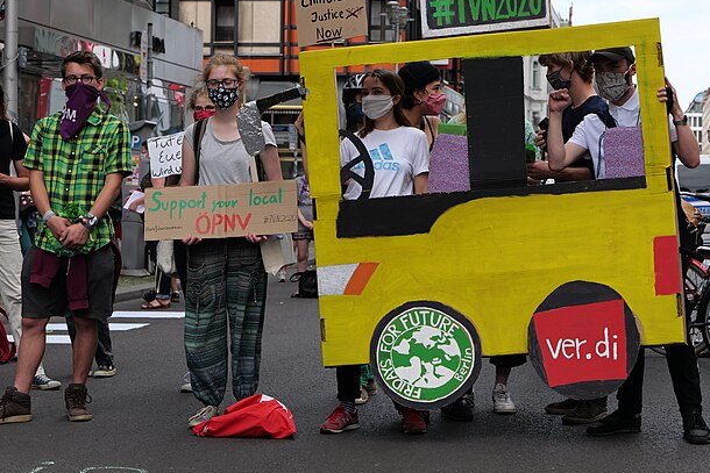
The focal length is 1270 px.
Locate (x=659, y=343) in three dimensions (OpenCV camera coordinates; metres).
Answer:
(1.43, 0.50, 5.93)

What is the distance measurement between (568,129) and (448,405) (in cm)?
151

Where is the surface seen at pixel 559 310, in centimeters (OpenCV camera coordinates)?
(96, 35, 596)

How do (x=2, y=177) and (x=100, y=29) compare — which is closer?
(x=2, y=177)

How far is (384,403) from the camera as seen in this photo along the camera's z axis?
7339 millimetres

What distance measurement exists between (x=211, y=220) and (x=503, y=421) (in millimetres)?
1868

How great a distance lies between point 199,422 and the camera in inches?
255

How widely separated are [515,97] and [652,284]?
42.9 inches

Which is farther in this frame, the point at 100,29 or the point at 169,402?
the point at 100,29

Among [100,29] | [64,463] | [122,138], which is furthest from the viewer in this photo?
[100,29]

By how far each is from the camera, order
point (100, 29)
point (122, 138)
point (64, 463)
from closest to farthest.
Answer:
point (64, 463)
point (122, 138)
point (100, 29)

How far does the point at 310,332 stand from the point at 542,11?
18.2 feet

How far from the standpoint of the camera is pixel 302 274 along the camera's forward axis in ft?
22.4

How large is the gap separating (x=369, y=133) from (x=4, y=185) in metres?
2.60

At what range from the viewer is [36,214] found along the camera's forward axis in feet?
28.9

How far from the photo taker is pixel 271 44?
51368mm

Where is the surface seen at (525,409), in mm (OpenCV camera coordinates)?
(953, 970, 7066)

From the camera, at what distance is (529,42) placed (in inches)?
229

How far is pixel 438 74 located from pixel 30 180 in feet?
7.25

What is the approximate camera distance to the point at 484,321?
19.9 ft

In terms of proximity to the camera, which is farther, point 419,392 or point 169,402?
point 169,402

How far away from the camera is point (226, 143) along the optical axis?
6.56 metres

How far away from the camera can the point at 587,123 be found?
6.09 metres
